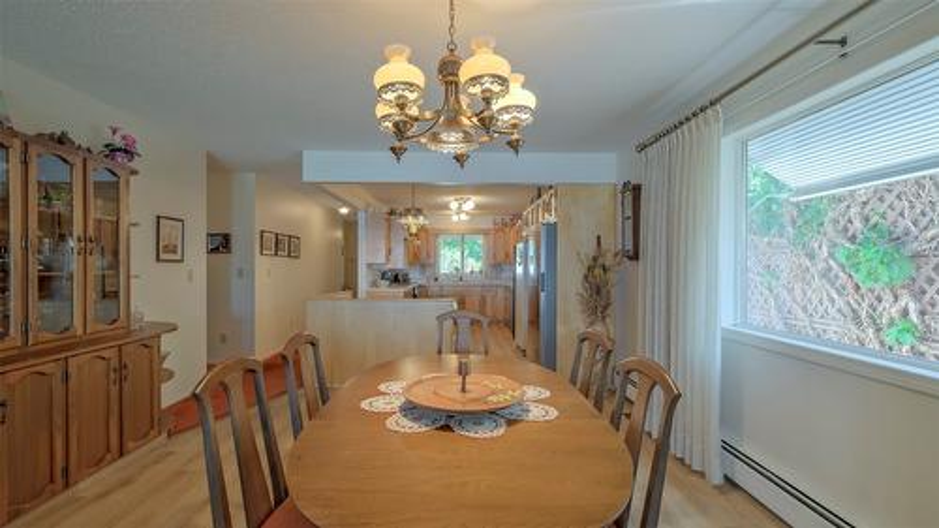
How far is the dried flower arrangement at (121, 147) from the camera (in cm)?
284.0
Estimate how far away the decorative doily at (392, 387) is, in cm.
187.8
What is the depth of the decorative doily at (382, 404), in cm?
166.3
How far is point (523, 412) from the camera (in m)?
1.579
